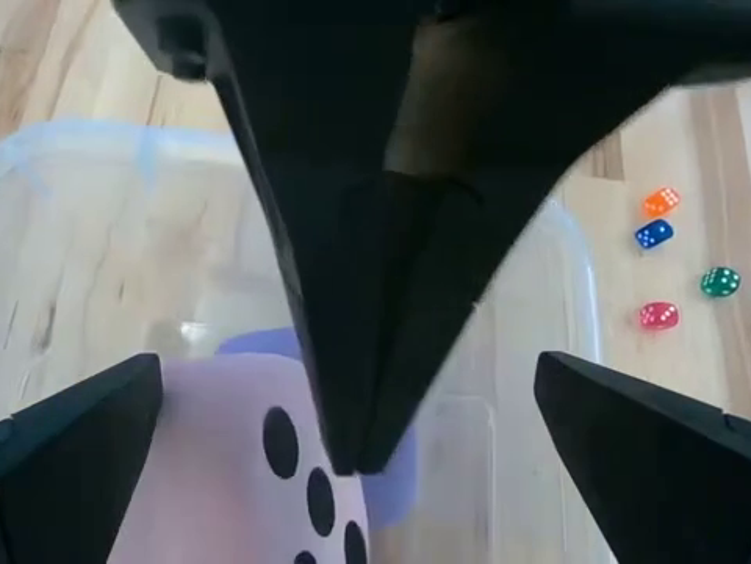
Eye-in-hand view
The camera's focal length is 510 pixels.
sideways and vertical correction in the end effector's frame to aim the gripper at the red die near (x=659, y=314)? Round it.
The gripper should go 20 cm to the right and 6 cm down.

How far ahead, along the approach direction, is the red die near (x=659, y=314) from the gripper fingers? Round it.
I'd say 18 cm.

